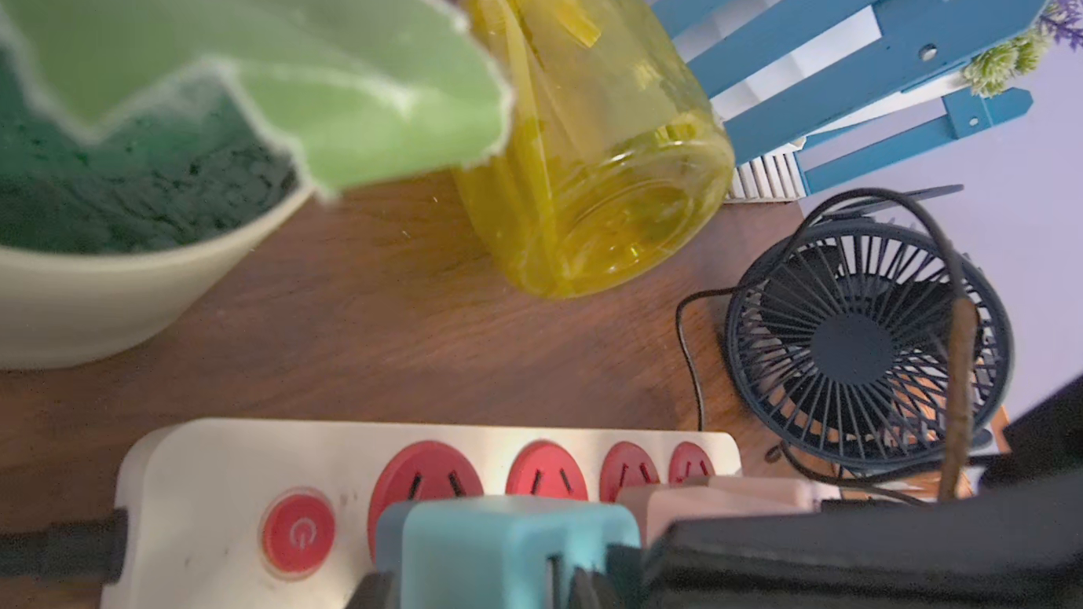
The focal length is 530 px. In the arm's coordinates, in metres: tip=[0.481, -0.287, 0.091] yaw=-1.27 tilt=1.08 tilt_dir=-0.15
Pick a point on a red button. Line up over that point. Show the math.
Red button: pixel (299, 534)
Going straight down, the gripper lands at: (403, 567)
Error right in the image ~ -0.014 m
Error up in the image ~ 0.006 m
Image right, in the arm's axes = (cos(yaw), sin(yaw)) = (cos(-1.27), sin(-1.27)) = (0.296, -0.955)
Image up, in the arm's axes = (-sin(yaw), cos(yaw)) = (0.955, 0.296)
Move = error right * image right + error up * image up = -0.014 * (0.296, -0.955) + 0.006 * (0.955, 0.296) = (0.002, 0.015) m
New position = tip + move = (0.481, -0.287) + (0.002, 0.015) = (0.483, -0.272) m
Distance to move = sqrt(0.002**2 + 0.015**2) = 0.015 m
Lined up to begin with (within 0.02 m)? 0.015 < 0.02, so yes
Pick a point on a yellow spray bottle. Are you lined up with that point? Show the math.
Yellow spray bottle: pixel (603, 163)
Going straight down, the gripper lands at: (403, 567)
Error right in the image ~ 0.055 m
Error up in the image ~ 0.109 m
Image right, in the arm's axes = (cos(yaw), sin(yaw)) = (cos(-1.27), sin(-1.27)) = (0.296, -0.955)
Image up, in the arm's axes = (-sin(yaw), cos(yaw)) = (0.955, 0.296)
Move = error right * image right + error up * image up = 0.055 * (0.296, -0.955) + 0.109 * (0.955, 0.296) = (0.120, -0.020) m
New position = tip + move = (0.481, -0.287) + (0.120, -0.020) = (0.601, -0.307) m
Distance to move = sqrt(0.120**2 + (-0.020)**2) = 0.122 m
Lined up (within 0.02 m)? 0.122 >= 0.02, so no
